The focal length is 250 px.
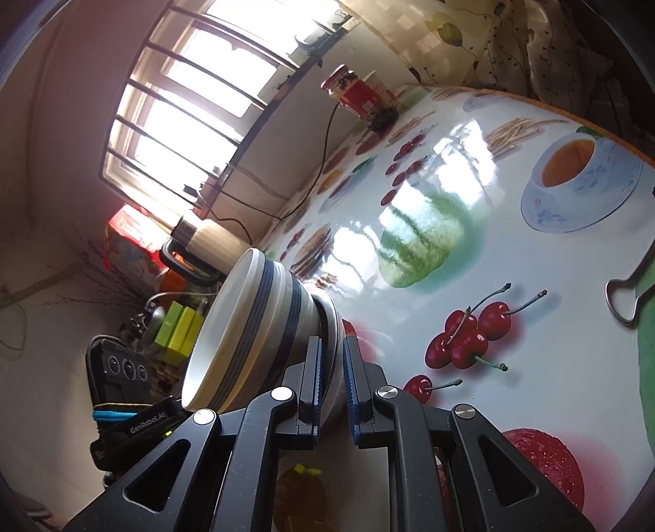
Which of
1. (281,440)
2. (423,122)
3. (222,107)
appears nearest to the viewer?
(281,440)

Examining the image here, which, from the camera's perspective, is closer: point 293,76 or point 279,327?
point 279,327

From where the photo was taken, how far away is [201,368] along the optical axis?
156mm

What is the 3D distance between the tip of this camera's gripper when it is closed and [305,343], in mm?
13

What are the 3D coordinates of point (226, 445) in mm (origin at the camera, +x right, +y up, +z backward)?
(-32, -53, -62)

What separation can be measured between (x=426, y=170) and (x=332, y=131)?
48.2 centimetres

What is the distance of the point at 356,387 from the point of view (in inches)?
3.26

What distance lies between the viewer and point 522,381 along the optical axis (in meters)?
0.070

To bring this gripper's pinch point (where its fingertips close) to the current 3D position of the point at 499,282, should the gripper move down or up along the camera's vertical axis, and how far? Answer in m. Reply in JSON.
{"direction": "up", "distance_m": 0.034}

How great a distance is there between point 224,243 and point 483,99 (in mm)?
620

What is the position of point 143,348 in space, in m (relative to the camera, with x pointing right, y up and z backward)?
(-0.757, -0.290, -0.804)

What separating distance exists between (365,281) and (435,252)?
0.064 m

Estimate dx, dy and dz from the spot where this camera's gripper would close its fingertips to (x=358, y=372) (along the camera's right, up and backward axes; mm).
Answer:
(11, 0, 37)

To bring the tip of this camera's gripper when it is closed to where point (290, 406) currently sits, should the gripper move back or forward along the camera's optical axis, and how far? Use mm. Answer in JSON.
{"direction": "back", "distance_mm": 55}

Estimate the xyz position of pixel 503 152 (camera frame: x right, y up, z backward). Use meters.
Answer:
(0.126, 0.090, -0.131)

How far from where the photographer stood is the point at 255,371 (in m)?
0.107

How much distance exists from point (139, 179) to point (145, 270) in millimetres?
400

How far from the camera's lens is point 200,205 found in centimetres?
76.3

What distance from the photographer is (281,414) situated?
0.071 metres

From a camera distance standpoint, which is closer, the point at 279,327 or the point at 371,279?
the point at 279,327

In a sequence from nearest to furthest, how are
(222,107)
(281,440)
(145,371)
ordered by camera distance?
1. (281,440)
2. (145,371)
3. (222,107)

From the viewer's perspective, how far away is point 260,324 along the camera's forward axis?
0.351 feet

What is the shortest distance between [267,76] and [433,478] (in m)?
0.842

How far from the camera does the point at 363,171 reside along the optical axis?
340mm

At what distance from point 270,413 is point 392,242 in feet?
0.531

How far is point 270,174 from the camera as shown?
0.682 m

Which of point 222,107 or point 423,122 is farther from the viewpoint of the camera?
point 222,107
